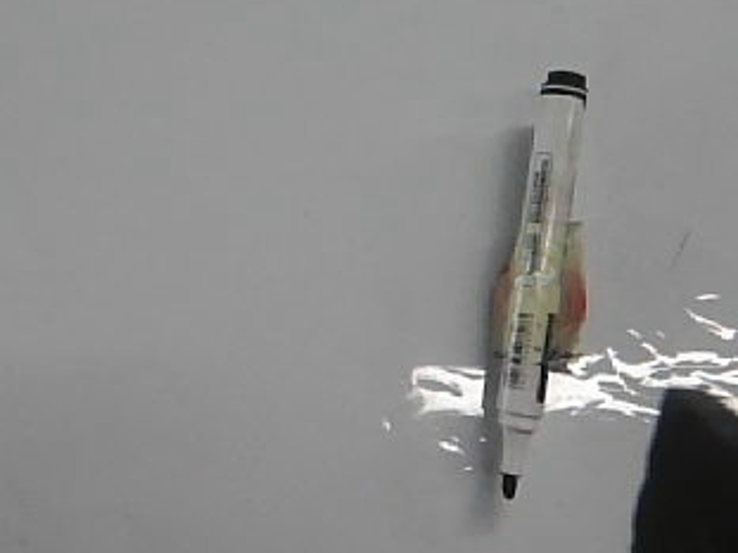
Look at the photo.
What is the distance between the camera and pixel (15, 463)? Measure in centimetres. Round it. Don't use digits. -> thirty-nine centimetres
how far away is pixel (5, 155) from the camera in this shot
Measure in centimetres. Round it. Don't use digits. -> forty centimetres
Between pixel (74, 509) and pixel (5, 155), how far is it? Measure in centimetres. Round it. Don't use digits. -> twelve centimetres
What's the length of the vector from pixel (608, 134) to pixel (440, 214)? Measure in centimetres. Round it. Don't use digits. -> seven centimetres
Please tell me the depth of pixel (608, 134) as seen from the camera. Measure in centimetres. Round it. Don't use digits. -> forty-one centimetres
the camera and pixel (440, 214) more than 20 centimetres apart? True or false? -> true
I'd like to know the distance between pixel (15, 463) and pixel (115, 143). Measure in centimetres. Round it. Don't use digits. -> eleven centimetres
What depth would a depth sensor at the camera report for pixel (74, 509)? Measure in centimetres. Round it. Don't use digits. -> thirty-nine centimetres
